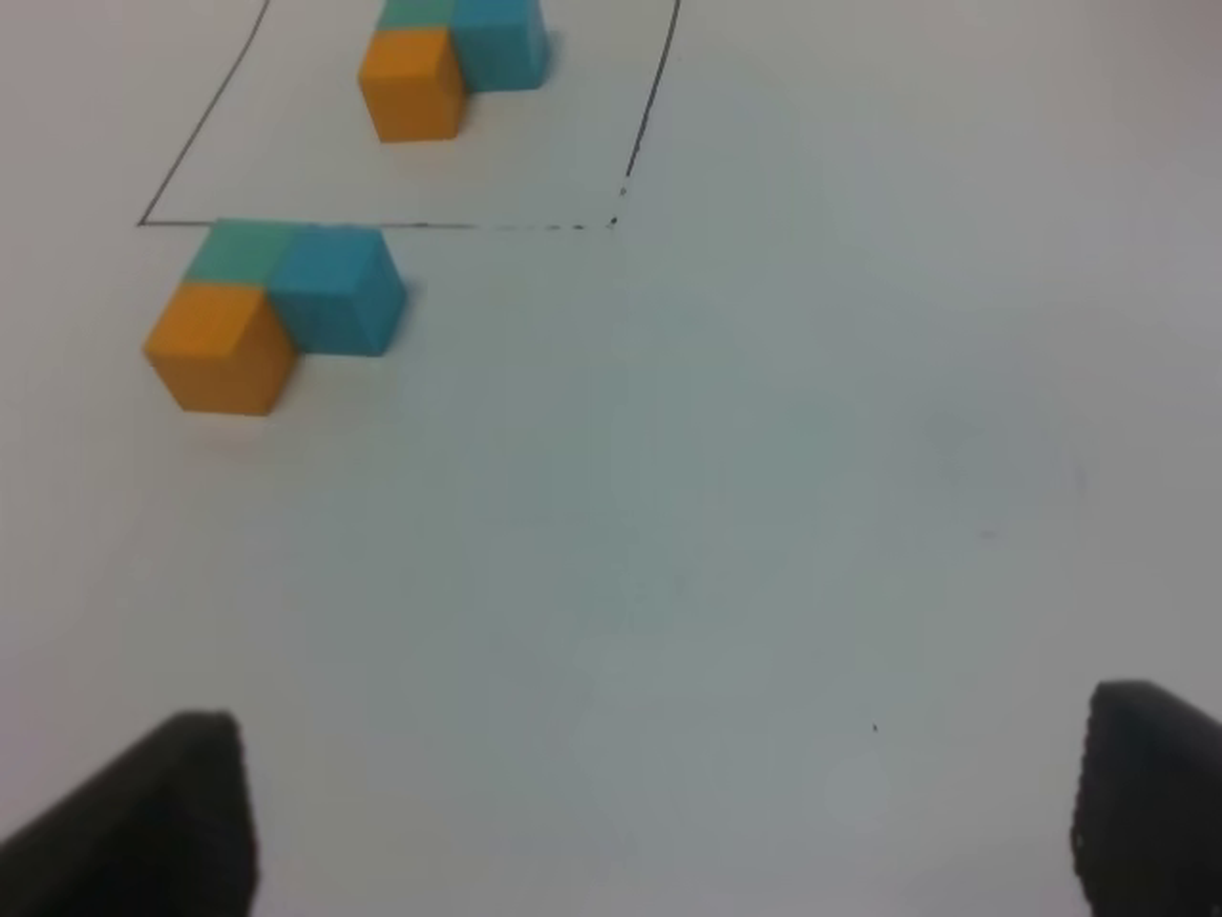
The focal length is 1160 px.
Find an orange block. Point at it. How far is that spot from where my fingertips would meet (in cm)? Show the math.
Where the fingertips would meet: pixel (639, 749), depth ≈ 12.0 cm
Orange block: pixel (218, 348), depth ≈ 43.6 cm
Ahead = object depth - fingertip depth = 43.6 - 12.0 = 31.6 cm
Right of the fingertips ≈ -15.0 cm
Down from the fingertips ≈ -7.1 cm
Distance = sqrt(ahead^2 + right^2 + down^2) = sqrt(31.6^2 + (-15.0)^2 + (-7.1)^2) = 35.7 cm
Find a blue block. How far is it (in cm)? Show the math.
Pixel: (337, 295)
Opposite edges: (268, 288), (405, 293)
Size in the image = sqrt((405 - 268)^2 + (293 - 288)^2) = 137 px
True size ≈ 5.7 cm
Distance = focal length * true size / size in the image = 1160 * 5.7 / 137 = 48.3 cm
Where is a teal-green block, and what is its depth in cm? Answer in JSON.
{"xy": [243, 249], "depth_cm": 46.7}
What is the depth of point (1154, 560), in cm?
37.7
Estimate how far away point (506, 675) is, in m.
0.378
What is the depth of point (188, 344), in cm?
43.9
